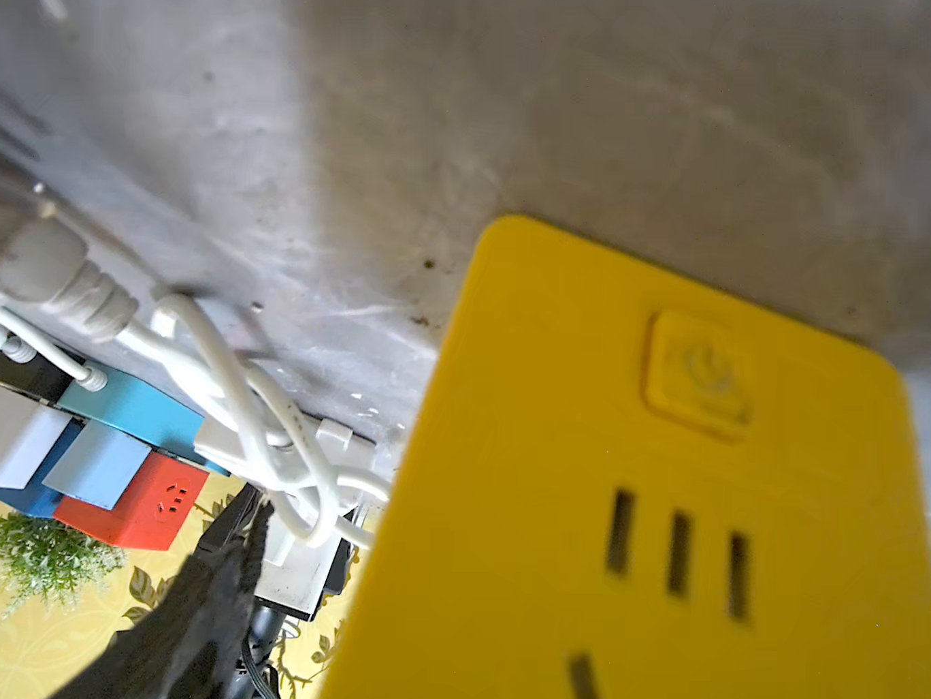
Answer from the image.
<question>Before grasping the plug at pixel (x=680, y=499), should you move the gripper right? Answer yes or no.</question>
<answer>yes</answer>
